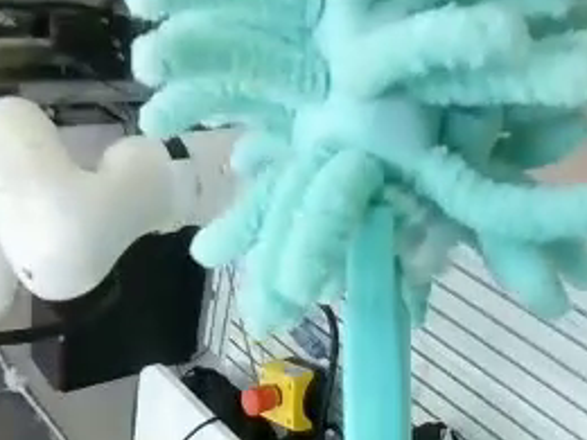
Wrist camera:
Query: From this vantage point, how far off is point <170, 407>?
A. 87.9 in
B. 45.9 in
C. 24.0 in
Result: B
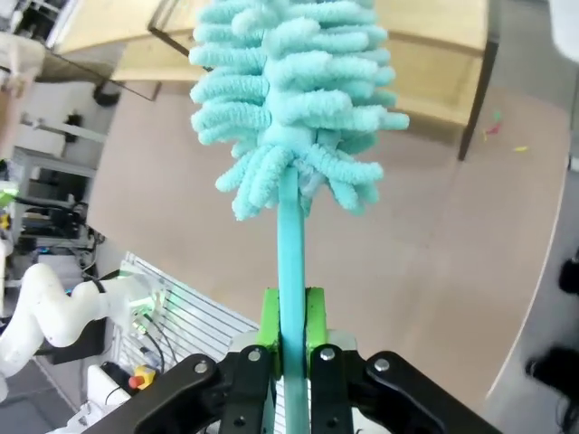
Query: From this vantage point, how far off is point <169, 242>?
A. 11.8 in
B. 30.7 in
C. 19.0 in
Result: B
